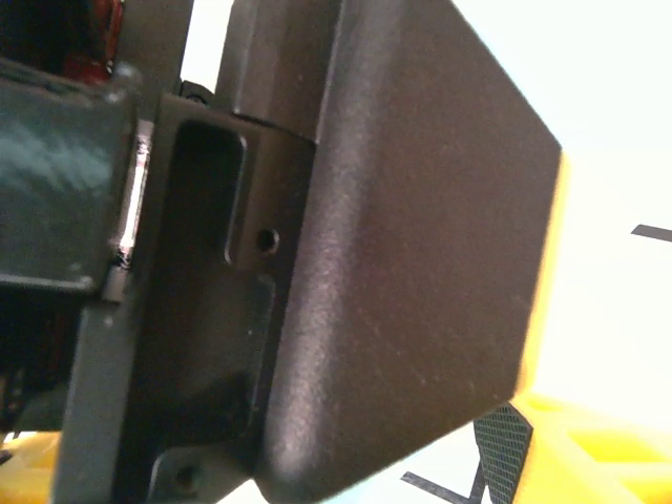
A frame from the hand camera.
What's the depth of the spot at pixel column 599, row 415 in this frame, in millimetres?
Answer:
73 millimetres, roughly.
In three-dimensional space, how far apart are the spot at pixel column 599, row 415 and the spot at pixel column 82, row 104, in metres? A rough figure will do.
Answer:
Estimated: 0.09 metres.
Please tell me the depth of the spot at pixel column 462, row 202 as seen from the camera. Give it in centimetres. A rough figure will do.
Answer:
Roughly 5 centimetres.
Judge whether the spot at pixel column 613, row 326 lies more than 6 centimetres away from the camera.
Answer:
yes
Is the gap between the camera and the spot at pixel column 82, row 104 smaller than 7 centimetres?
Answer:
yes
